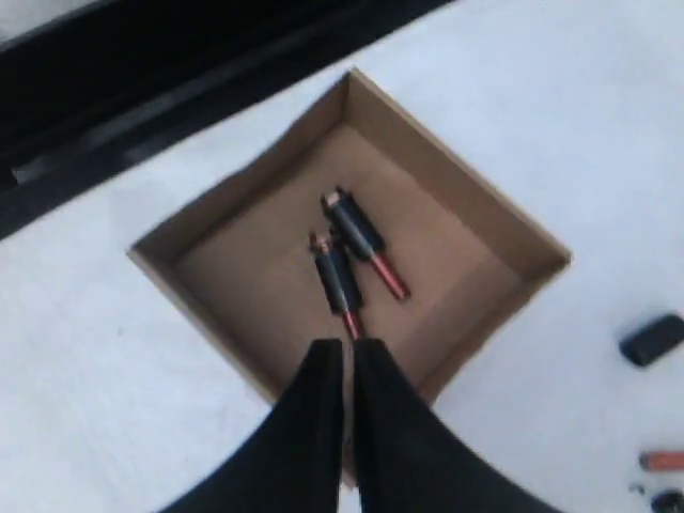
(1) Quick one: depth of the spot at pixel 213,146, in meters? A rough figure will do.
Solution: 0.32 m
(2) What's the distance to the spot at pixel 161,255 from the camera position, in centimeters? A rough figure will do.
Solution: 27 cm
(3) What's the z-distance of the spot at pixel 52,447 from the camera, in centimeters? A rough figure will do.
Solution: 27 cm
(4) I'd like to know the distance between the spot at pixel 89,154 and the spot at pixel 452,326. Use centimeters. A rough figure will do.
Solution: 23 cm
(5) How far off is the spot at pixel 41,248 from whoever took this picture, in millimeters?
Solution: 292 mm
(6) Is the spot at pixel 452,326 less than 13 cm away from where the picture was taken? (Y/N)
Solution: N
